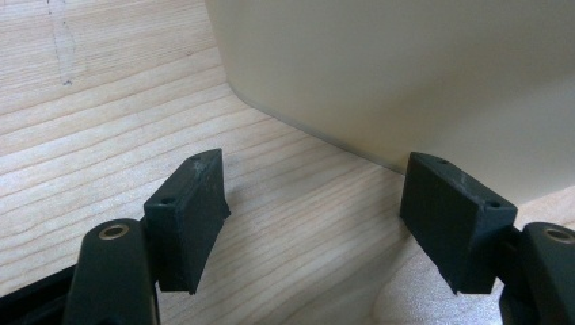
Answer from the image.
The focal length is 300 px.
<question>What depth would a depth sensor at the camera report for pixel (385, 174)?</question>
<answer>11.8 centimetres.</answer>
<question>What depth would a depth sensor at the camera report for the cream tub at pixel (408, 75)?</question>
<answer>8.4 centimetres.</answer>
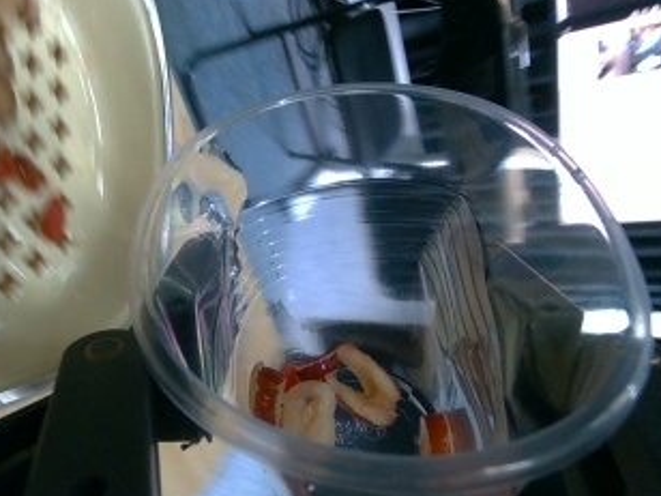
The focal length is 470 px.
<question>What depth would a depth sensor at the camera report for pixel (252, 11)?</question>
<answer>146.5 centimetres.</answer>
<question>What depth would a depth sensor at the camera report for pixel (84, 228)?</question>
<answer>15.4 centimetres.</answer>
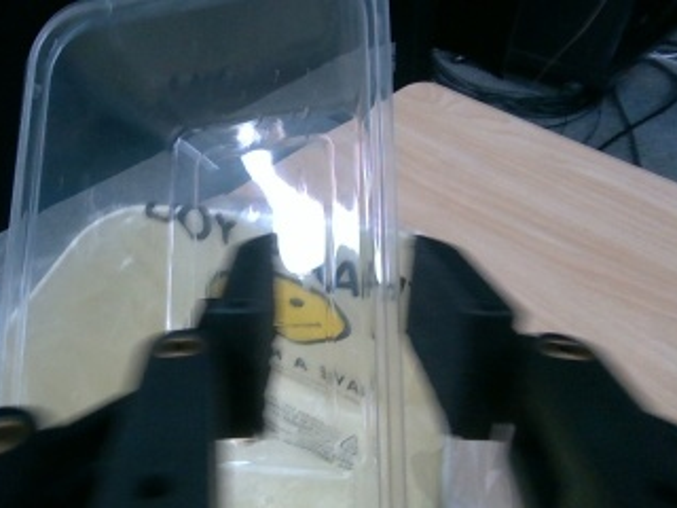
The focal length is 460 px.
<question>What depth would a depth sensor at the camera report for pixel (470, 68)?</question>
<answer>141.8 centimetres.</answer>
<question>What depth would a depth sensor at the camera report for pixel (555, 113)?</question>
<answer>146.6 centimetres.</answer>
